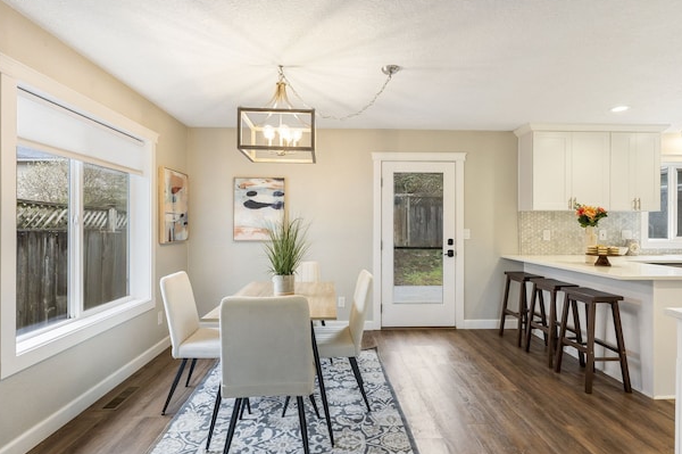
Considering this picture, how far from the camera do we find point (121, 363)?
2.92 m

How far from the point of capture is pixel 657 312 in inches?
99.8

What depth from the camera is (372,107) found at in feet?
11.5

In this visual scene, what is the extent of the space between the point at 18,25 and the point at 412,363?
11.5 feet

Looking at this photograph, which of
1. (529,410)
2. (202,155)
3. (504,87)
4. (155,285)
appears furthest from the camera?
(202,155)

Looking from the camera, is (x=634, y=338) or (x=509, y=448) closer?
(x=509, y=448)

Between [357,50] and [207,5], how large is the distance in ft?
3.00

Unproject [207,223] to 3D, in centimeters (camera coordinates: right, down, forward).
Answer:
(-153, -4, 424)

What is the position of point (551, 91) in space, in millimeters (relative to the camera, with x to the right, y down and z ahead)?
(1771, -1135, 3022)

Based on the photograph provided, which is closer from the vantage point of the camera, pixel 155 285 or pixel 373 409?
pixel 373 409

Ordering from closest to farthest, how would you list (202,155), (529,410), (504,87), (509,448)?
(509,448)
(529,410)
(504,87)
(202,155)

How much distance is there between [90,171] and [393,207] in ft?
9.60

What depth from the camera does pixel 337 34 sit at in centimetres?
214

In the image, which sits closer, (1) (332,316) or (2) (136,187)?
(1) (332,316)

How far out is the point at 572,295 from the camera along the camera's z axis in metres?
2.90

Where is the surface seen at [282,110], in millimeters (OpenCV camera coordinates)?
(-325, -648, 2048)

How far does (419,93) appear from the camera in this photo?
3.12 m

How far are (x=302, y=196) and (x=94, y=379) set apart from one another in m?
2.53

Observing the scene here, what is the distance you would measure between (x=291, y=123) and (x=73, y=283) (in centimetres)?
242

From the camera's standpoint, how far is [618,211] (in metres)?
4.10

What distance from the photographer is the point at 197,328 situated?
8.81 feet

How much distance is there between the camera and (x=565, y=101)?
10.7 feet

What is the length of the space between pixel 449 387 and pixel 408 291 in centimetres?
161
